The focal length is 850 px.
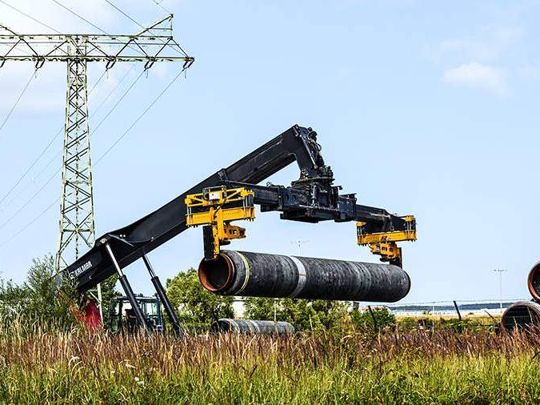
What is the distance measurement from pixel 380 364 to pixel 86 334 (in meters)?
7.47

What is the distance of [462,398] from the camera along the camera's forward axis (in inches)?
394

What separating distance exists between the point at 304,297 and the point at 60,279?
676 centimetres

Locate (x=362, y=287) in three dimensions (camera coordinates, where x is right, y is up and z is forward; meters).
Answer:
(1.85, -1.71, 17.01)

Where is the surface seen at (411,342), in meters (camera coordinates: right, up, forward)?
(2.04, -2.02, 12.20)

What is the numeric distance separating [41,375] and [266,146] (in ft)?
26.6

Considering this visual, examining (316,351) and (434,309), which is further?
(434,309)

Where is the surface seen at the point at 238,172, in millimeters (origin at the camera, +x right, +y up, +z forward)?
(-670, 628, 17732)

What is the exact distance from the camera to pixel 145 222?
1913 cm

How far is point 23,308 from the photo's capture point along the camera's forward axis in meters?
17.8

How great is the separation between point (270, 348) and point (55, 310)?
7837 mm

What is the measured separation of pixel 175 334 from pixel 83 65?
71.7 feet

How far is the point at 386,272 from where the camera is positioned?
1781cm

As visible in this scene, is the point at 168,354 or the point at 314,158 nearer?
the point at 168,354

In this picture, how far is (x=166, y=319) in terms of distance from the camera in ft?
91.7

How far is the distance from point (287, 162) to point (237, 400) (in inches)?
326

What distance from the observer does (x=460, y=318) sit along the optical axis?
16844 millimetres

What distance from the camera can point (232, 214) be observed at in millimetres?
15185

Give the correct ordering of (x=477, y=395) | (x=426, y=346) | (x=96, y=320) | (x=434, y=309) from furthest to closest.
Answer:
(x=434, y=309), (x=96, y=320), (x=426, y=346), (x=477, y=395)

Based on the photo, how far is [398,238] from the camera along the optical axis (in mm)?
19106

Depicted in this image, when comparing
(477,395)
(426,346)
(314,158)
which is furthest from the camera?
(314,158)

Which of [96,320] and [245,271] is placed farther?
[96,320]

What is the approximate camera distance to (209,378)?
33.7 feet
